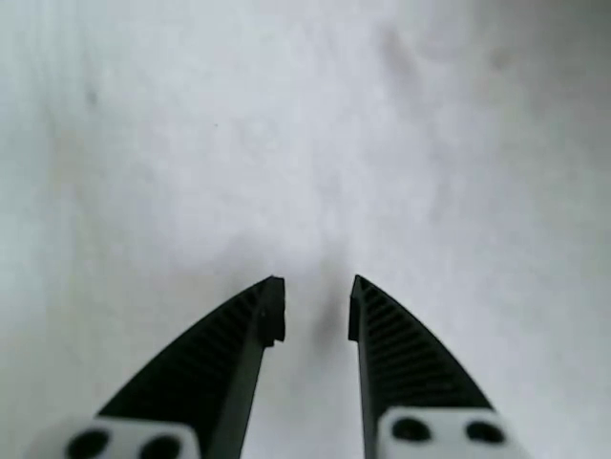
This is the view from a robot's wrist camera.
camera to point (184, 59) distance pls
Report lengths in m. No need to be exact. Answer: 0.15 m
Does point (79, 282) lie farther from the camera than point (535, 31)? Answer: yes
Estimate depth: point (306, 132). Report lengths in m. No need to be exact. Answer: 0.14 m
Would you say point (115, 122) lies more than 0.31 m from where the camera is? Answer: no
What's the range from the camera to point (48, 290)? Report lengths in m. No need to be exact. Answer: 0.15 m
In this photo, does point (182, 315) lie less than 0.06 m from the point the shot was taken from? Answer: no
